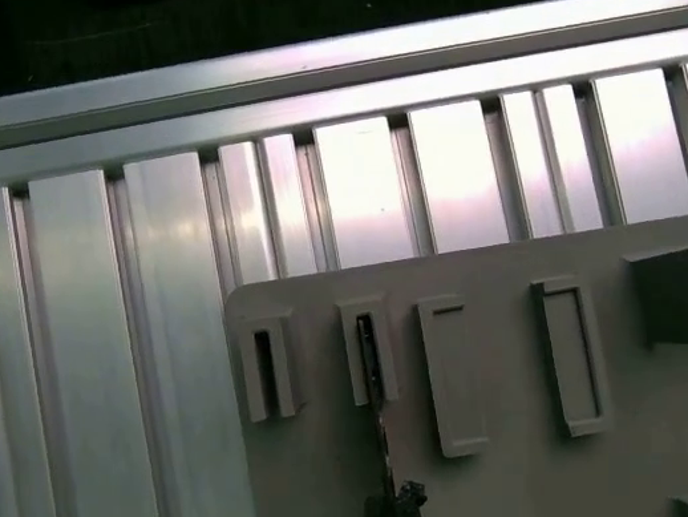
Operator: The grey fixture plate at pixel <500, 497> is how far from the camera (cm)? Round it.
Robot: I'd say 20 cm.
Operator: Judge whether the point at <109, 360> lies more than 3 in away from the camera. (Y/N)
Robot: Y
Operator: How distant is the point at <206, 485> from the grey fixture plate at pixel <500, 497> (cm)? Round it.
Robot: ~11 cm
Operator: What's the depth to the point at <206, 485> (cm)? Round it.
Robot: It's about 20 cm away.
